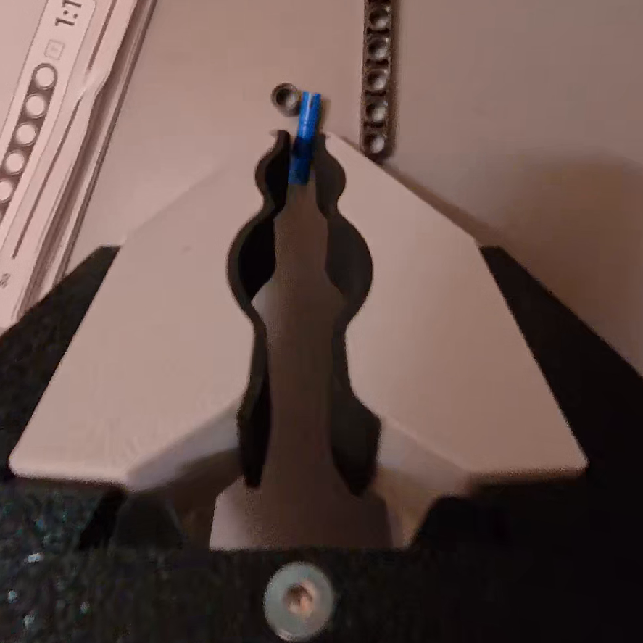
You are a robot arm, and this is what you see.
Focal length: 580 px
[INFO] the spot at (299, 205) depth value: 0.152 m
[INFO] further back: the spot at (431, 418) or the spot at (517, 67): The spot at (517, 67)
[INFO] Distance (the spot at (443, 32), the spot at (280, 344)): 0.093 m
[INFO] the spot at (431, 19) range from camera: 0.142 m
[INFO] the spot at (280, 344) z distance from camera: 0.158 m
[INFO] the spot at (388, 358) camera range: 0.080 m
